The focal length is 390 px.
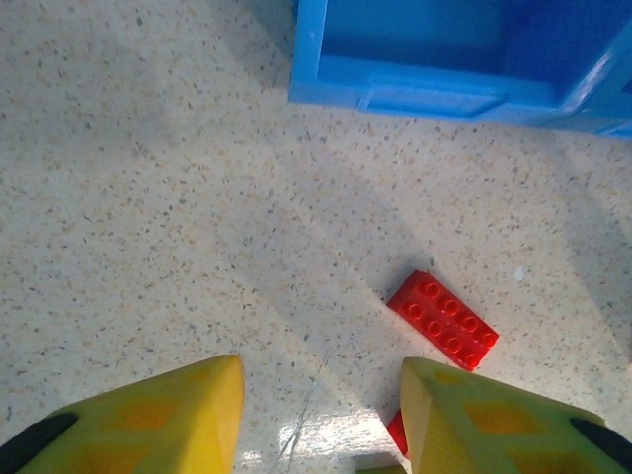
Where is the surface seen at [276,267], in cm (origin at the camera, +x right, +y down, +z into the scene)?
(-2.5, 1.9, 23.9)

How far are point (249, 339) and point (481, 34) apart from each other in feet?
0.815

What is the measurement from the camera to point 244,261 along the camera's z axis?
237 mm

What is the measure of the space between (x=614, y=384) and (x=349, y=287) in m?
0.205

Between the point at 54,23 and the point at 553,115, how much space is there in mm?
288

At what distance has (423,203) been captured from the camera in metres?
0.251

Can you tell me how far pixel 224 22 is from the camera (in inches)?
9.21

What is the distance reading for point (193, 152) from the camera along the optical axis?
9.14 inches

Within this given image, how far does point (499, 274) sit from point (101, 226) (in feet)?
0.835

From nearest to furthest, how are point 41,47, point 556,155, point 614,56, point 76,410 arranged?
point 76,410
point 614,56
point 41,47
point 556,155

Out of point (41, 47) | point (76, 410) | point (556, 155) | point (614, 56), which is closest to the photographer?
point (76, 410)

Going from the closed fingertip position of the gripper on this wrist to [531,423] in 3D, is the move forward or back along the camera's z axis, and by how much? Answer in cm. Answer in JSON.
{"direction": "back", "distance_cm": 3.1}

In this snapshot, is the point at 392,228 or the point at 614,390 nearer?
the point at 392,228

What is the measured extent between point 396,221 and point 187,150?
13.8 centimetres

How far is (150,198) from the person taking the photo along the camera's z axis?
229 mm

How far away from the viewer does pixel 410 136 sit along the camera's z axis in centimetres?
24.9

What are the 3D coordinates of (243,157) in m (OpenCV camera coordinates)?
(-0.045, -0.048, 0.236)

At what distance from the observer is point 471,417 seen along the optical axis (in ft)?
0.218

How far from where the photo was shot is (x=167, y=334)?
231mm

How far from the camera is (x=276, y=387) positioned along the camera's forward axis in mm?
239

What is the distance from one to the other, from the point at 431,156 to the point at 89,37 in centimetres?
22.1

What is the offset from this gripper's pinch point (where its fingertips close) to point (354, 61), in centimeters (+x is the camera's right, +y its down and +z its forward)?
(1.7, -11.9, 9.3)

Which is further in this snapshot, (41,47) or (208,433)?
(41,47)

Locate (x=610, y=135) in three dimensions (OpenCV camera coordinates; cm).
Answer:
(18.2, -6.2, 23.5)

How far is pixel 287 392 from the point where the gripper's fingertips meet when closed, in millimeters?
162

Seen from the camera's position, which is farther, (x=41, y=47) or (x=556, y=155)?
(x=556, y=155)

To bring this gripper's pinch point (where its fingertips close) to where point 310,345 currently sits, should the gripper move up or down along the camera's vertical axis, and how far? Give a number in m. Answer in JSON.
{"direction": "down", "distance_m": 0.034}
